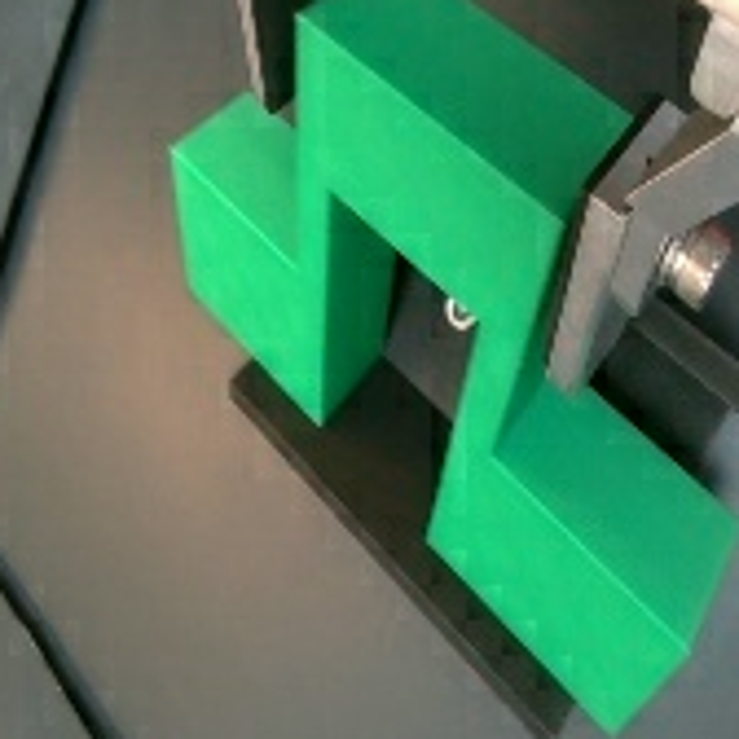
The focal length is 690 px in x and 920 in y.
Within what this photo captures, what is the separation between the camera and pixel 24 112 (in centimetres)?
28.9

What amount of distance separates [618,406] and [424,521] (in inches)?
2.42

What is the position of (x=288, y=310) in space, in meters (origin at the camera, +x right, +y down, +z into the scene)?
(-0.022, -0.012, 0.189)

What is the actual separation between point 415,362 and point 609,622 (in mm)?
89

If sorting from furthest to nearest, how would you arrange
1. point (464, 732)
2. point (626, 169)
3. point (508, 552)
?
point (464, 732), point (508, 552), point (626, 169)

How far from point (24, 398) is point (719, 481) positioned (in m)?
0.282

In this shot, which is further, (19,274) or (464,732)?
(19,274)

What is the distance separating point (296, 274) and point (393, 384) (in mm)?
54

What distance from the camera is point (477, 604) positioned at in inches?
7.38

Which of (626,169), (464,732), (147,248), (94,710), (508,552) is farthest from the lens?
(94,710)

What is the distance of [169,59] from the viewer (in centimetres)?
26.7

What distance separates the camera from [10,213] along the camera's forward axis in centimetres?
31.3

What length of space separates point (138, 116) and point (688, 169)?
9.24 inches

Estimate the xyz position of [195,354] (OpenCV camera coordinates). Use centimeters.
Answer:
(-6.7, -0.5, 26.7)

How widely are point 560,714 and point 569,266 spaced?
0.327ft

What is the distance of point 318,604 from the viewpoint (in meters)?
0.247

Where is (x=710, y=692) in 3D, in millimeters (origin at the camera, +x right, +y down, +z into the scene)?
(95, 68, 191)

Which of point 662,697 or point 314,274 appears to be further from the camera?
point 662,697

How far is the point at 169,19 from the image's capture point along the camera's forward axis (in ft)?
0.875

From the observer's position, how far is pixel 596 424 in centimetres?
16.3

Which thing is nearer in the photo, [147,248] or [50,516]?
[147,248]

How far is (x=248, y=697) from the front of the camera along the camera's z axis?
0.861 feet

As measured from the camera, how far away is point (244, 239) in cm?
18.9
